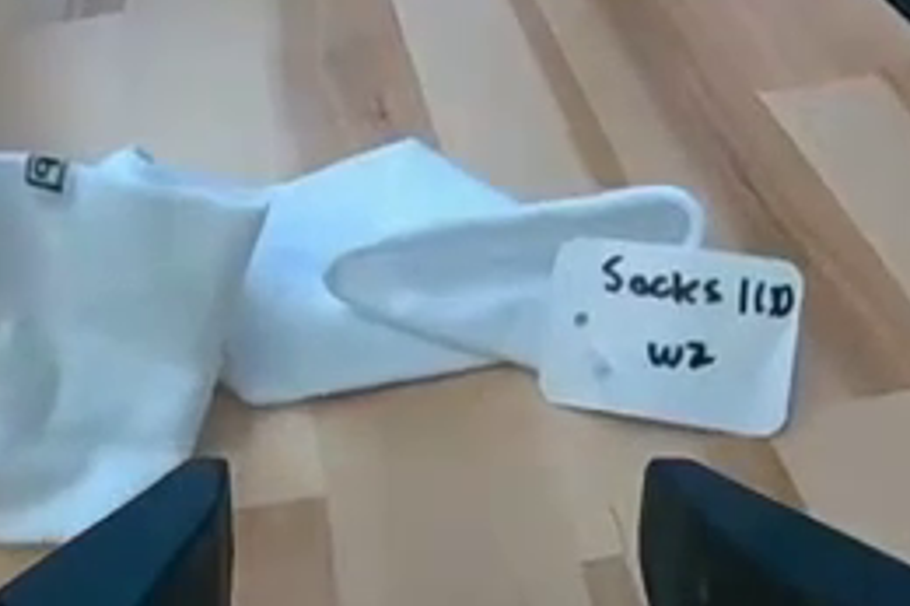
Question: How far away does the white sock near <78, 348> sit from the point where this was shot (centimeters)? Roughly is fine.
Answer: The white sock near <78, 348> sits about 22cm away.

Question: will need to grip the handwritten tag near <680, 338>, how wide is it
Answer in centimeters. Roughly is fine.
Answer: It's about 5cm across.

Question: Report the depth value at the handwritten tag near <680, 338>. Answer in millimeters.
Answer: I'd estimate 223mm.

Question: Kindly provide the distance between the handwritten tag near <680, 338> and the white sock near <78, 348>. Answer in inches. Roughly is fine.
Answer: Looks like 5in.

